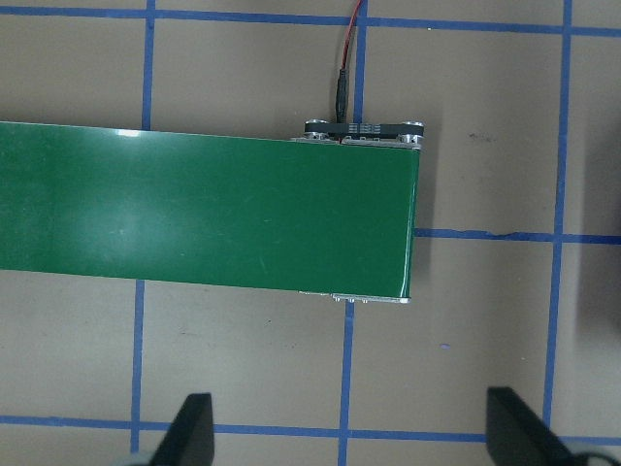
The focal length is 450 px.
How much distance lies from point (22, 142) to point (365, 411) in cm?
46.8

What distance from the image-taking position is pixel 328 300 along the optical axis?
0.523 meters

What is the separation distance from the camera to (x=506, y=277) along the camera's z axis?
523mm

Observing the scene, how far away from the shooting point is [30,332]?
52.2 centimetres

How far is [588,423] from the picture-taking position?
53.1 cm

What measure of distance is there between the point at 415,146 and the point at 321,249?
0.141 meters

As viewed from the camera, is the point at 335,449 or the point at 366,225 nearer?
the point at 366,225

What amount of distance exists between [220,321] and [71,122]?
0.936ft

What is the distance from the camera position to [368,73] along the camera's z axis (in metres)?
0.512

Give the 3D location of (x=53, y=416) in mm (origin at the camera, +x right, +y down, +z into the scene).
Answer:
(-307, 218, 526)

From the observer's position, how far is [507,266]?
52.3cm

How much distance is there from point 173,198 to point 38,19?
278 mm

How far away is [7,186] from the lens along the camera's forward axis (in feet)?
1.455

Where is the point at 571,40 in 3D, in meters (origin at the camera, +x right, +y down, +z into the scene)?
(0.295, -0.220, 0.512)

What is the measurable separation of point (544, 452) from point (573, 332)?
490mm

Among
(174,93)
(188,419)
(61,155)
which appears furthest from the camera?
(174,93)

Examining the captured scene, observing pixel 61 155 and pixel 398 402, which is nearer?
pixel 61 155

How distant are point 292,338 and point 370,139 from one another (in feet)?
0.797

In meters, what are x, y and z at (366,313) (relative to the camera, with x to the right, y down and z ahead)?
(0.060, 0.094, 0.524)

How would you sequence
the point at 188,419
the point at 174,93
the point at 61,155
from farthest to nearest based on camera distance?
the point at 174,93
the point at 61,155
the point at 188,419

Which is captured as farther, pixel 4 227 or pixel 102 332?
pixel 102 332

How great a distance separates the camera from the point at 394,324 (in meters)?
0.524

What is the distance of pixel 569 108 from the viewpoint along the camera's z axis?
0.515 m
